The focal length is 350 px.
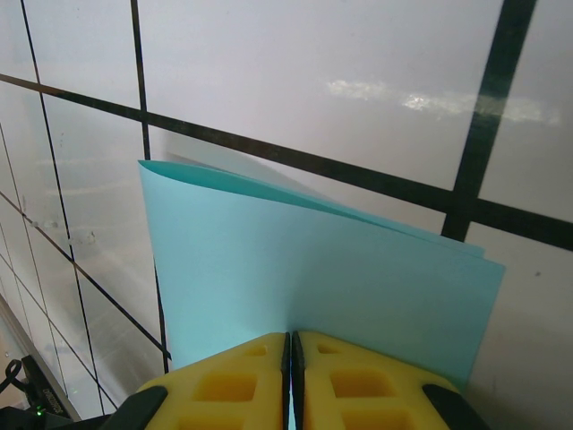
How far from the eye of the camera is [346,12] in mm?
61

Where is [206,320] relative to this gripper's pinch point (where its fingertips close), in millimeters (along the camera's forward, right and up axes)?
(21, -28, 2)

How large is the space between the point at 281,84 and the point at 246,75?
0.011 meters

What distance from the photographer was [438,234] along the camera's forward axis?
61 mm

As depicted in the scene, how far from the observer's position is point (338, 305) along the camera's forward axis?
0.257 ft

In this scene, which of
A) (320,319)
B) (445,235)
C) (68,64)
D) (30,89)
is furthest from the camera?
(30,89)

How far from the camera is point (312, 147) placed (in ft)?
0.242

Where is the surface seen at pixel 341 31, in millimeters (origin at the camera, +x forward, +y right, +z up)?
(63, 10, 33)

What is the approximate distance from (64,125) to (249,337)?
13.6 centimetres

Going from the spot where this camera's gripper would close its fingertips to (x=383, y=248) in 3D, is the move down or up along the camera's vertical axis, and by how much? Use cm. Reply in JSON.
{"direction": "up", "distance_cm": 2.9}

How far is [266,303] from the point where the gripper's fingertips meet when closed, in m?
0.014

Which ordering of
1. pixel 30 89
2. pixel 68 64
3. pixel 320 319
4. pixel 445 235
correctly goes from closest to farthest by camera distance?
pixel 445 235
pixel 320 319
pixel 68 64
pixel 30 89

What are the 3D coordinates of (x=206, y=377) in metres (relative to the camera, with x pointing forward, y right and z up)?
(0.068, -0.015, -0.031)

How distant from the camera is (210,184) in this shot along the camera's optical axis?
3.50 inches

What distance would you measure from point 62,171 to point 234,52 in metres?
0.146

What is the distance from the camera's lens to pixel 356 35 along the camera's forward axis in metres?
0.061

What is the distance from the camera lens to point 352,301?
7.5 centimetres

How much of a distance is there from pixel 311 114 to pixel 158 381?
0.196 ft

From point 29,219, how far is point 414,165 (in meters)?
0.294

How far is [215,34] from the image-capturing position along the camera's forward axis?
84 millimetres

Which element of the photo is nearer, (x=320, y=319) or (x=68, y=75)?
(x=320, y=319)

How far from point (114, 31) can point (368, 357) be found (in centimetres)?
12.2

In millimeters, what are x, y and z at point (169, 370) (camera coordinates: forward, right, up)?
(158, -52, -68)

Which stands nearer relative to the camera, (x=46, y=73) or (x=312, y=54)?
(x=312, y=54)

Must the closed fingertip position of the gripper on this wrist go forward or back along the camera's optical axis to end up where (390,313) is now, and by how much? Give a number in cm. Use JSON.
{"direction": "back", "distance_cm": 2.1}

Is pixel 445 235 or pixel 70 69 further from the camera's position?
pixel 70 69

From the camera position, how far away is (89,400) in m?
0.287
